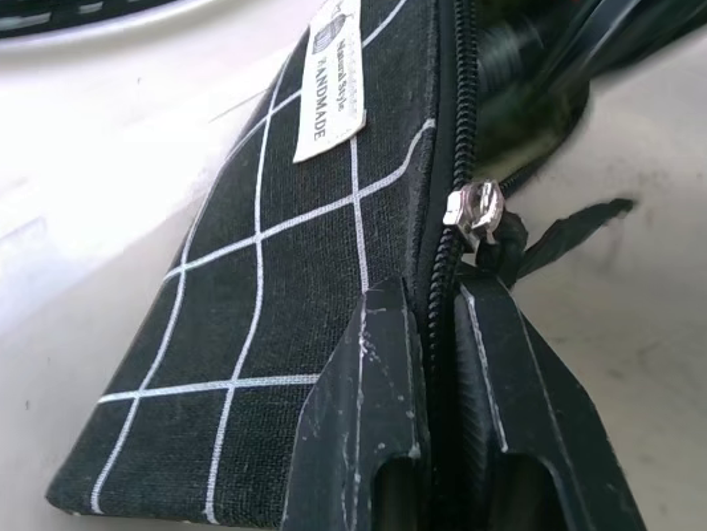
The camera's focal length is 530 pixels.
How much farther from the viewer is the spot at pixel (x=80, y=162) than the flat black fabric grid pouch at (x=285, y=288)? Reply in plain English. Close to 105 mm.
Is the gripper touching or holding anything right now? Its jaws are at the zippered edge of a black and white checked pouch.
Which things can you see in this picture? Checked pouch, zipper, fabric label, gripper jaws, pale surface
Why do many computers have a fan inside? A fan moves air through the computer to keep its parts from overheating.
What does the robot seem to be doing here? Opening or closing a zipper
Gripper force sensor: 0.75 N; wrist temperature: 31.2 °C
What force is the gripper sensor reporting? The gripper force sensor reports 0.75 N.
